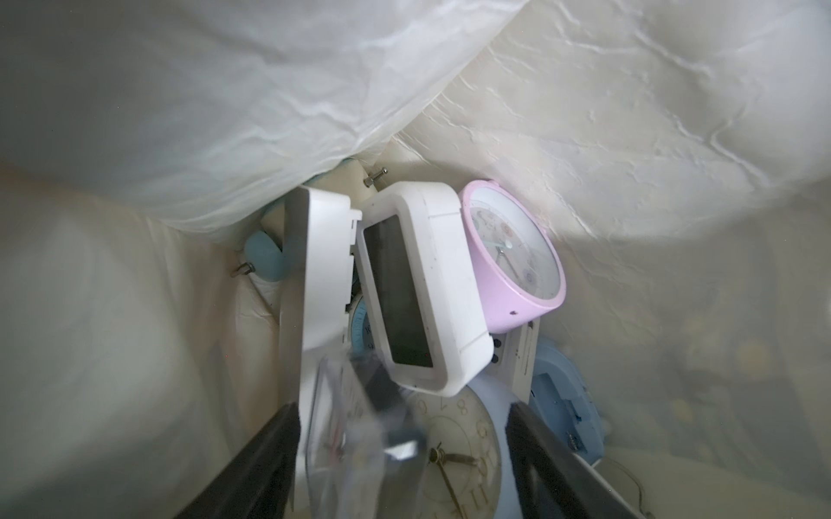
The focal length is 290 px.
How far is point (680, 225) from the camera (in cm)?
15.9
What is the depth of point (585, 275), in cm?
21.3
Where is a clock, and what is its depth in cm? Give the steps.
Pixel: (517, 267)
Opposite edges: (496, 183), (530, 320)
Size in pixels = √((530 − 496)² + (320 − 183)²) = 141 px
True size ≈ 8.3 cm
Depth = focal length × true size ÷ size in pixels = 290 × 8.3 ÷ 141 = 17.1 cm
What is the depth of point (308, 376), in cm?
14.2
